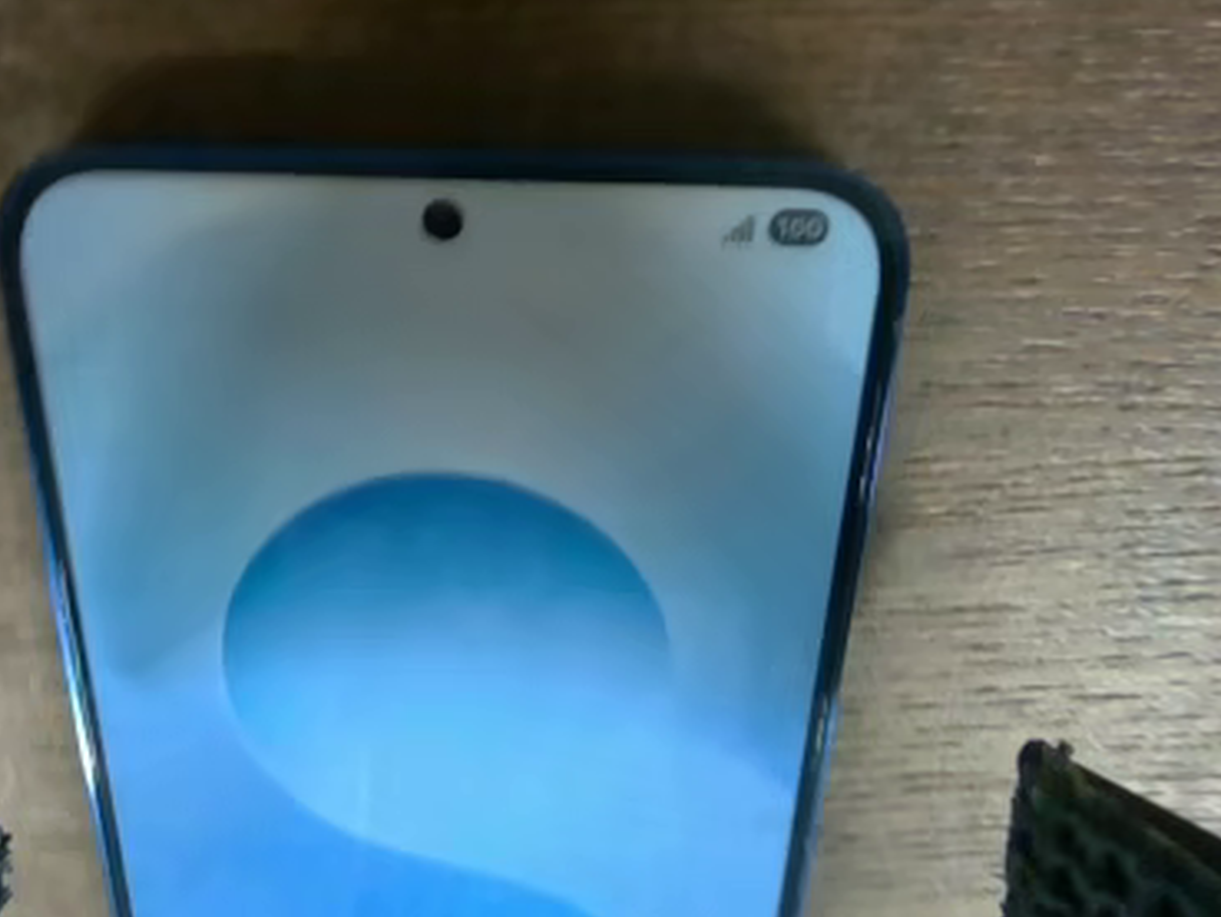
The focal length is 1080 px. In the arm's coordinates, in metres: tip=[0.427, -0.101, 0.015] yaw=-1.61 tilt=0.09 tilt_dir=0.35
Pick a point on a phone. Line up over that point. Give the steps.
Phone: at (458, 402)
Spot straight below the gripper: (502, 741)
Error right in the picture ≈ -0.004 m
Error up in the picture ≈ 0.036 m
Picture right, in the arm's axes = (cos(yaw), sin(yaw)) = (cos(-1.61), sin(-1.61)) = (-0.039, -0.999)
Picture up, in the arm's axes = (-sin(yaw), cos(yaw)) = (0.999, -0.039)
Move = error right × picture right + error up × picture up = -0.004 × (-0.039, -0.999) + 0.036 × (0.999, -0.039) = (0.036, 0.003) m
Target = tip + move = (0.427, -0.101) + (0.036, 0.003) = (0.463, -0.098) m
Length of the move = √(0.036² + 0.003²) = 0.036 m
Lined up before moving (within 0.02 m)? 0.036 ≥ 0.02, so no
